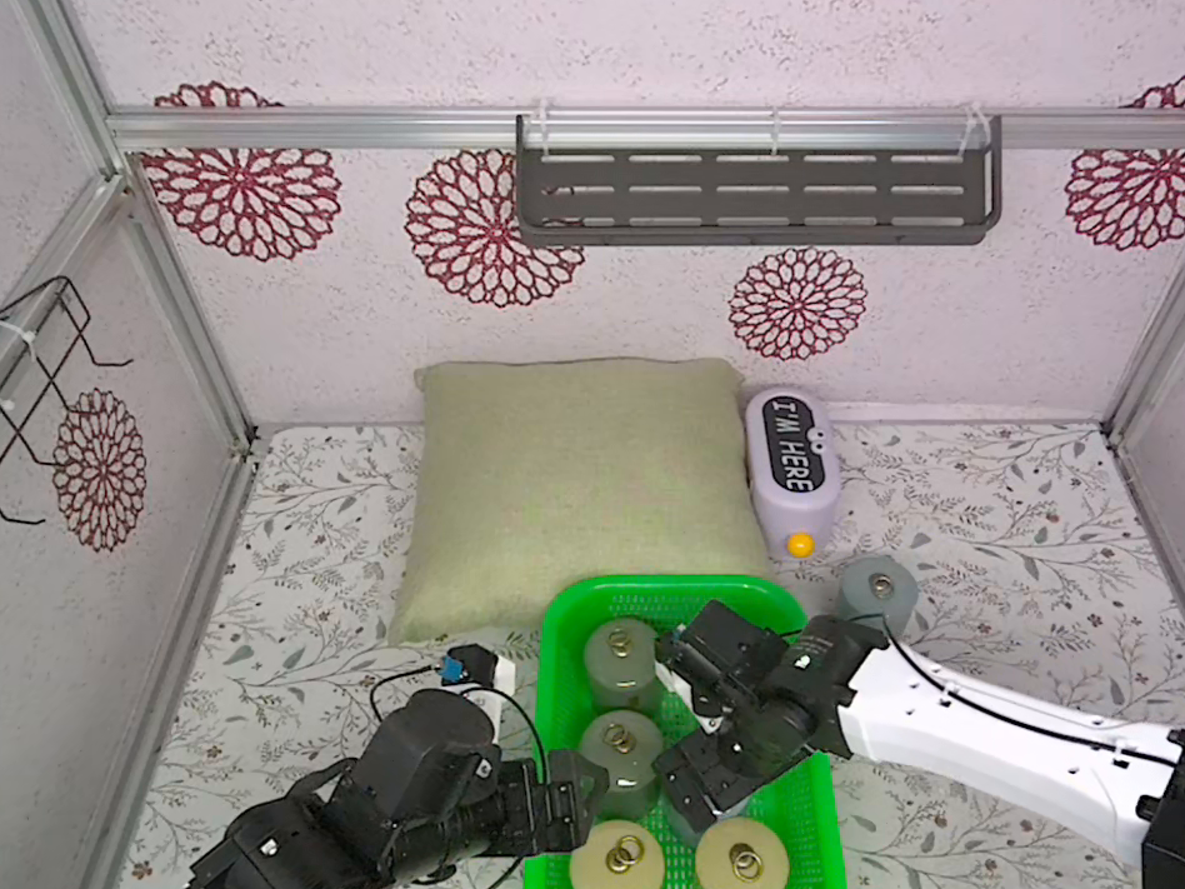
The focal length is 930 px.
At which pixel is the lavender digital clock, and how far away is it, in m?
(793, 441), 1.081 m
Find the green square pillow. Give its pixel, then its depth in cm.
(623, 469), 101.9 cm
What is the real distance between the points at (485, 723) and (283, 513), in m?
0.687
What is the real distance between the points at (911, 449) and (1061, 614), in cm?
28.6
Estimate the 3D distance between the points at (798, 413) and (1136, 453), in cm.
51.8
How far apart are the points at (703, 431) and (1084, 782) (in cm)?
64.9
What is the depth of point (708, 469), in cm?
103.9
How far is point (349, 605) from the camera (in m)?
1.065
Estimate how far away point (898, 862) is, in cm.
87.8
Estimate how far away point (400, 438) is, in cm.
123.3
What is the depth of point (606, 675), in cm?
92.3
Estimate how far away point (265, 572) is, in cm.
109.6
